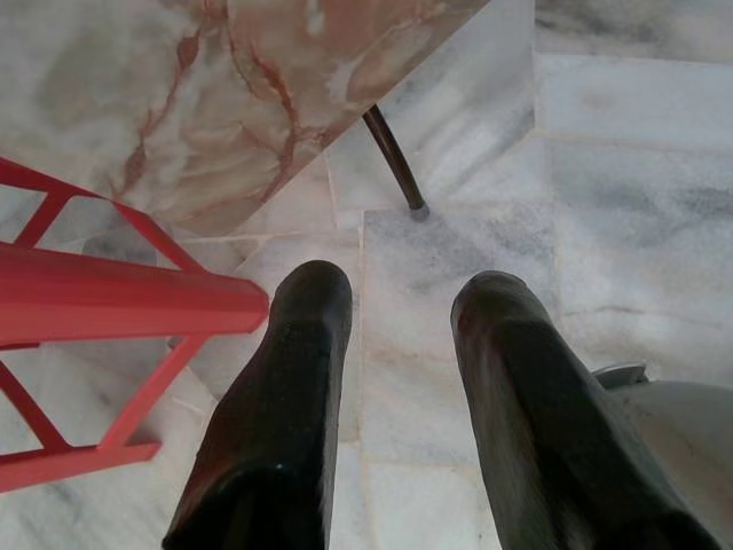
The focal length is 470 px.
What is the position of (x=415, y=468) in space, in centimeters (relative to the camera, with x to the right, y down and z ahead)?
(5.9, 26.3, 63.5)

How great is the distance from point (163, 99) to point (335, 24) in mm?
138

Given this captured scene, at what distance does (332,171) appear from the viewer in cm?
71.2

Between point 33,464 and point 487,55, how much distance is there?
0.794 m

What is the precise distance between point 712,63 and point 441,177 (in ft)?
1.270

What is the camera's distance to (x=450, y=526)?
61.7cm

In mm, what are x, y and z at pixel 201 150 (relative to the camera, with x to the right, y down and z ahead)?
(-133, -99, 358)

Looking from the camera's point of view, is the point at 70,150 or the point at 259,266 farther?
the point at 259,266

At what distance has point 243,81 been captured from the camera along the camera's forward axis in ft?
1.087

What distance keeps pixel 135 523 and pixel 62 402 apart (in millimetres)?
245

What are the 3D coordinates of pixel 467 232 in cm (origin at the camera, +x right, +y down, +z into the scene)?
(13.6, -6.4, 65.6)

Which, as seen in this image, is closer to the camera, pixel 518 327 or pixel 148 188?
pixel 518 327

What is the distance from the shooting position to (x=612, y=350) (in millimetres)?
602

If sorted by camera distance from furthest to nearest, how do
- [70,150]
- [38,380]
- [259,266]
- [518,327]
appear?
[38,380]
[259,266]
[70,150]
[518,327]

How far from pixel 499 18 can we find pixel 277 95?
1.565 ft

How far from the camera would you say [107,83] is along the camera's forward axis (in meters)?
0.269

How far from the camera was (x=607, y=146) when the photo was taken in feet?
2.066

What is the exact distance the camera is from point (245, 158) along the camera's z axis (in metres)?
0.397

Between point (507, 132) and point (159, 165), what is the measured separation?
0.490m

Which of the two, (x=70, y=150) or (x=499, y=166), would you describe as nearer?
(x=70, y=150)

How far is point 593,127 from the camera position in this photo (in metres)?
0.636

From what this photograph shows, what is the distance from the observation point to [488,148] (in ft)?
2.174

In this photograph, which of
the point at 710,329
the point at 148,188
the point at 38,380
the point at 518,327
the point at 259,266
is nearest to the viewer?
the point at 518,327
